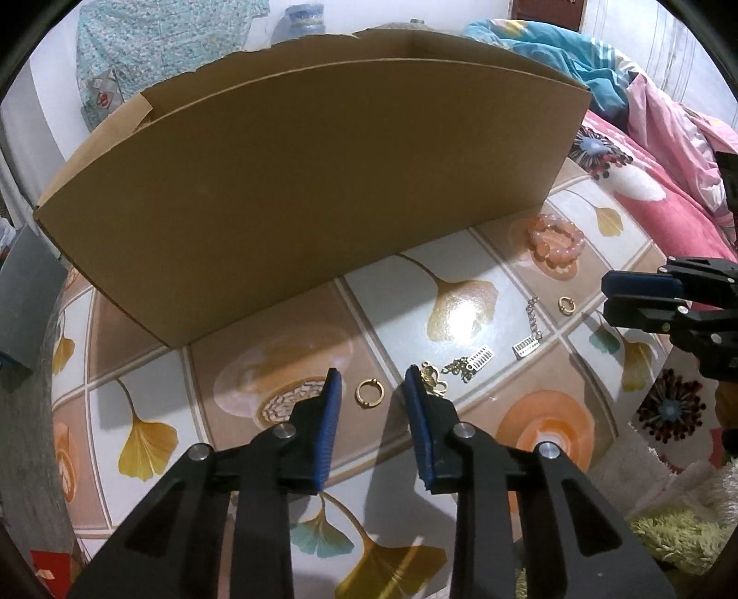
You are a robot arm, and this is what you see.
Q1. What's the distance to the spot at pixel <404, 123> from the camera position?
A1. 3.5 inches

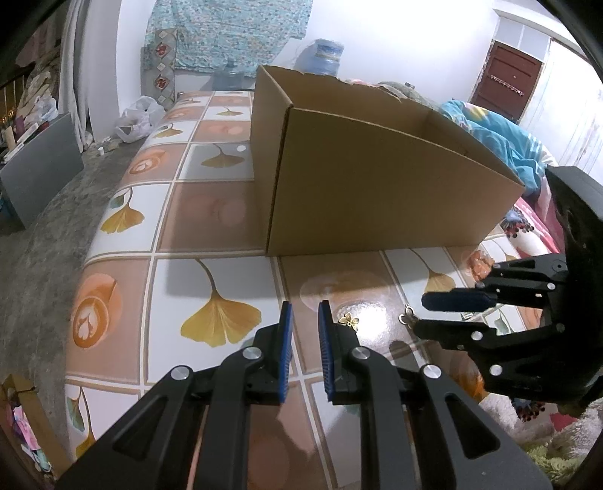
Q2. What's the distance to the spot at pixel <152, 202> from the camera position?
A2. 7.3 inches

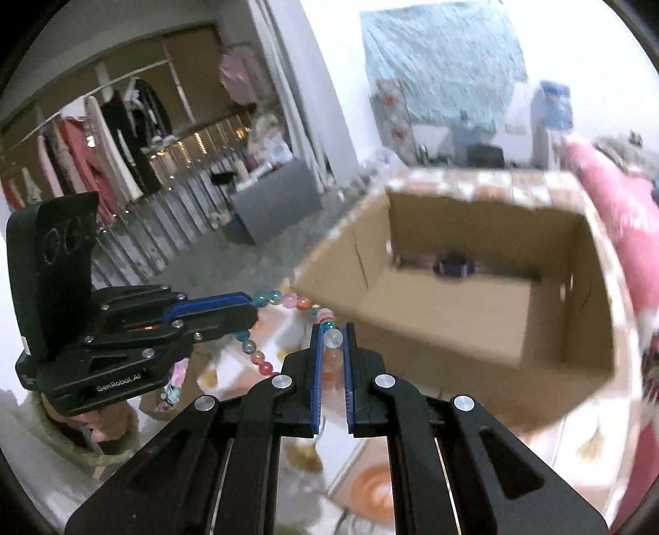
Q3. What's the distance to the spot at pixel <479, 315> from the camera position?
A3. 10.7 inches

